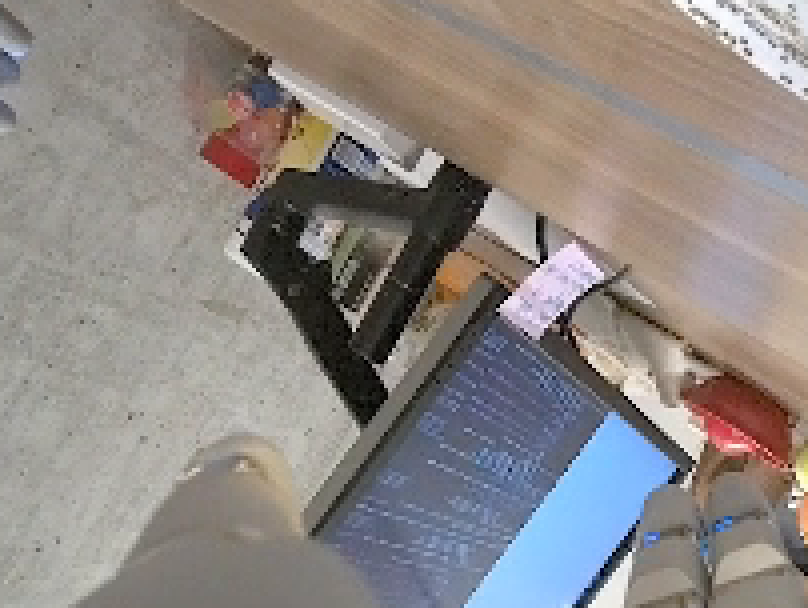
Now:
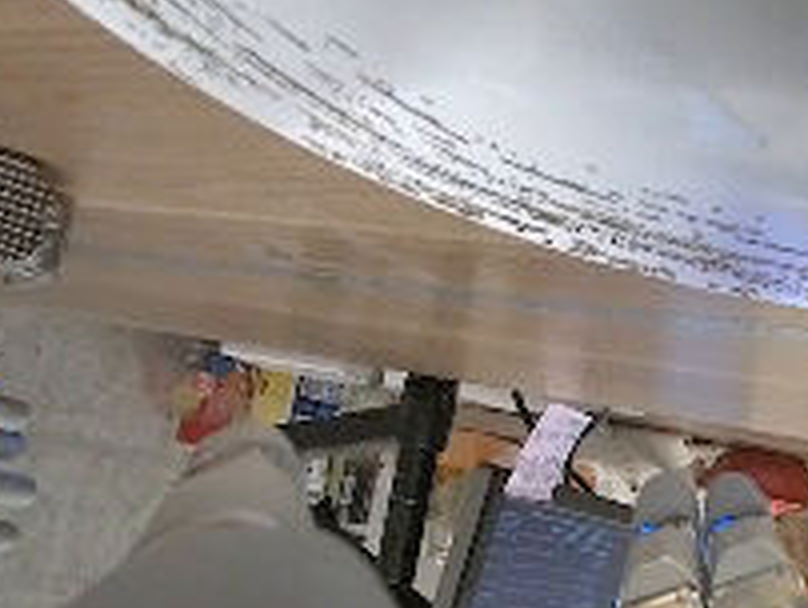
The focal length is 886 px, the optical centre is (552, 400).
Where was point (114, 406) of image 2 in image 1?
[147, 95]
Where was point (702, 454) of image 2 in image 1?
[694, 368]
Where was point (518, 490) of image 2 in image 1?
[512, 314]
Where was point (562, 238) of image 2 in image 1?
out of view
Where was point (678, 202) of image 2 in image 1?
out of view
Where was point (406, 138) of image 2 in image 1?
out of view
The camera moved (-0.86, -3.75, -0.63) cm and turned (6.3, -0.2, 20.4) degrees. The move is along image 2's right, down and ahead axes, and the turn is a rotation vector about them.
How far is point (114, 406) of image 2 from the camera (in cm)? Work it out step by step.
Match in image 1: (147, 95)
Lens distortion: small, but non-square pixels can throw off triangulation
Depth by eye ≈ 111.0 cm
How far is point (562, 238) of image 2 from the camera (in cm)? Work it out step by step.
Match in image 1: out of view, so can't triangulate
Depth by eye ≈ 23.1 cm
